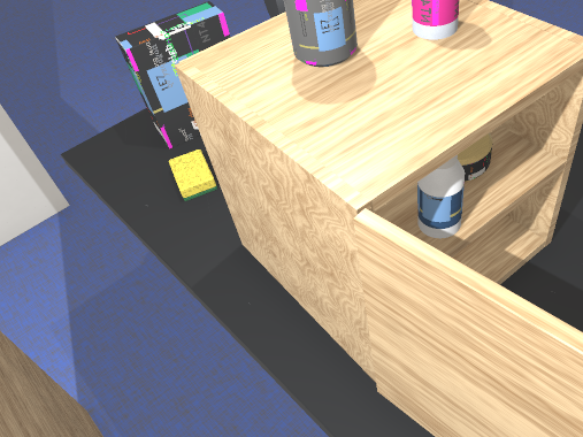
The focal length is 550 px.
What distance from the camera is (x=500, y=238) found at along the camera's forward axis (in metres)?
0.730

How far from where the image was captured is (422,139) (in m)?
0.463

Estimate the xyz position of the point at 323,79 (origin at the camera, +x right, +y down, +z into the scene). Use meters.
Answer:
(0.032, -0.138, 0.550)

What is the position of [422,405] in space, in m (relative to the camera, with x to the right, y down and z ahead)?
(0.134, 0.192, 0.548)

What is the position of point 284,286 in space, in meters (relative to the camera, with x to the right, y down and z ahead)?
(-0.009, 0.094, 0.754)

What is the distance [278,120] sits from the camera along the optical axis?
516mm

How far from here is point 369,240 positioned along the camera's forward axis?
41.8 cm

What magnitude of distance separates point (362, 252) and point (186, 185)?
52.3 cm

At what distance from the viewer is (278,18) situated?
0.653m

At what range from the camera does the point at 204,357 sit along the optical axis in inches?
59.21

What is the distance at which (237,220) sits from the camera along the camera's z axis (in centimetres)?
76.9

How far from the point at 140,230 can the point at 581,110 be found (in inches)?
25.56

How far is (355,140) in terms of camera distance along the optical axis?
1.565 feet

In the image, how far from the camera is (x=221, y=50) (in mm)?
623
